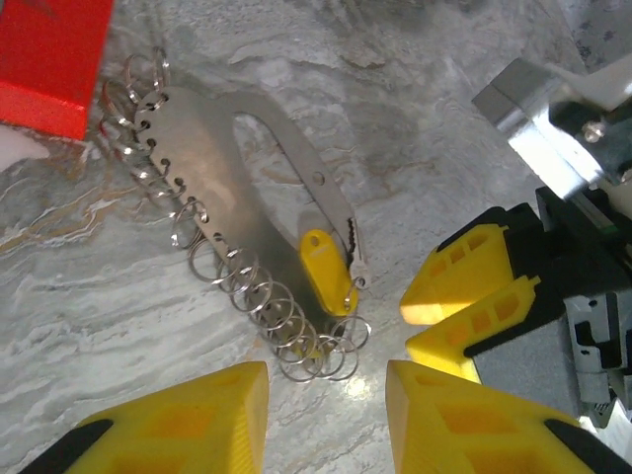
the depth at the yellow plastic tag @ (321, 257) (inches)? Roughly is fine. The yellow plastic tag @ (321, 257) sits 8 in from the camera.
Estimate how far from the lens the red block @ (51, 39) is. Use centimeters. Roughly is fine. The camera is separated from the red block @ (51, 39) by 13 cm.
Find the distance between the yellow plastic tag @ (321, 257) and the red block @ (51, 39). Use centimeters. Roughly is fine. The 3D distance between the yellow plastic tag @ (321, 257) and the red block @ (51, 39) comes to 14 cm.
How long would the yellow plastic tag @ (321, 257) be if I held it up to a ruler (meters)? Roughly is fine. End to end, the yellow plastic tag @ (321, 257) spans about 0.05 m.
